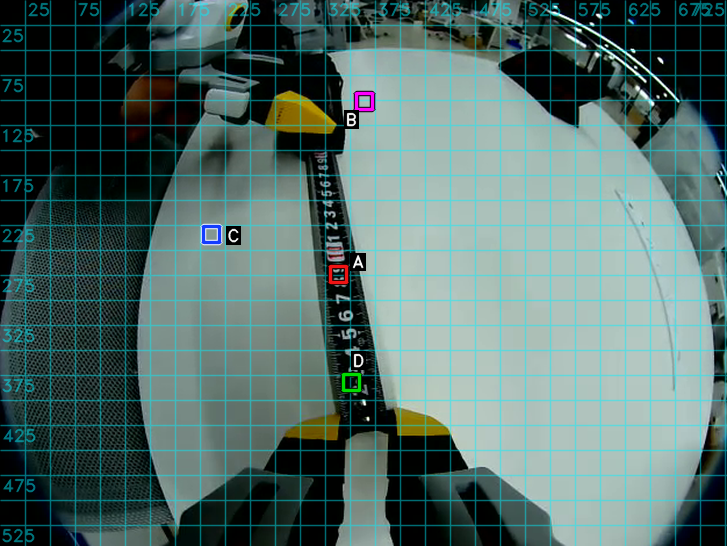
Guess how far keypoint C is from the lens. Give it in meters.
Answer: 0.171 metres.
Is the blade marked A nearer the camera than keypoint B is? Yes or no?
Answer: Yes.
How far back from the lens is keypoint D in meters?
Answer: 0.105 metres.
